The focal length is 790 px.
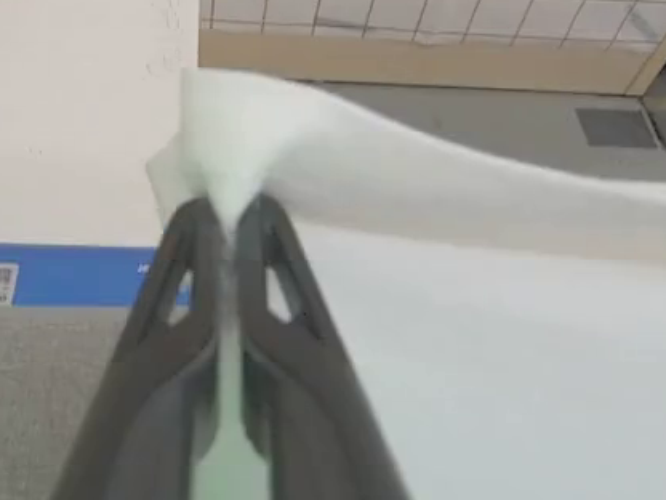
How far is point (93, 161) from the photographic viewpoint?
556mm

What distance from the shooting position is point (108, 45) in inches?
24.20

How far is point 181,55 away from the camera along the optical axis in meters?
0.622

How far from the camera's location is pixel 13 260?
51.3cm

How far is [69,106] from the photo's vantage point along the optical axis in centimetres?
57.7

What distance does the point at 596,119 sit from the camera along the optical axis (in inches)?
34.09

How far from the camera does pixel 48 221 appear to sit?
1.736 ft

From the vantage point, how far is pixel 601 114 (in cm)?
87.2
